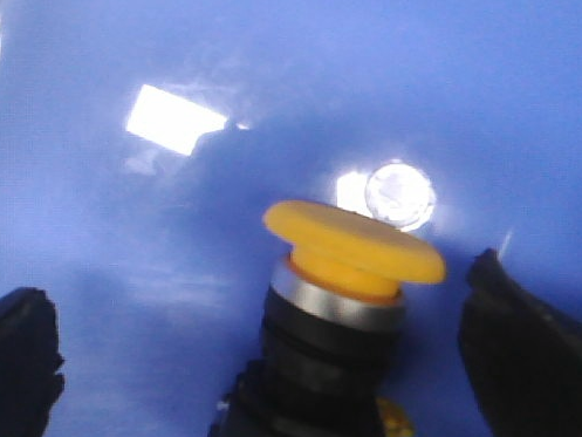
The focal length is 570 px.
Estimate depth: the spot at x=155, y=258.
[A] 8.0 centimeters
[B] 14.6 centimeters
B
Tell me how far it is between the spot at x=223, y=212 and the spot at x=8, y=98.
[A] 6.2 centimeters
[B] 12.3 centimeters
A
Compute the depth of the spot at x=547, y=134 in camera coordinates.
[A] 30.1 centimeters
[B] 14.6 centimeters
B
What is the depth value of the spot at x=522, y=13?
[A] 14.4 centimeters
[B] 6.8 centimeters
A
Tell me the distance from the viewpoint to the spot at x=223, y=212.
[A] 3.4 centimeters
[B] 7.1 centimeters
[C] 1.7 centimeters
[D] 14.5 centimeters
D
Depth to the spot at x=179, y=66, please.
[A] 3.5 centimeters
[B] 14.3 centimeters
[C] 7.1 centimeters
B
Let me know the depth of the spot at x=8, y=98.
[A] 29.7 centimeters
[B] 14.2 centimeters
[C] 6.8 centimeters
B
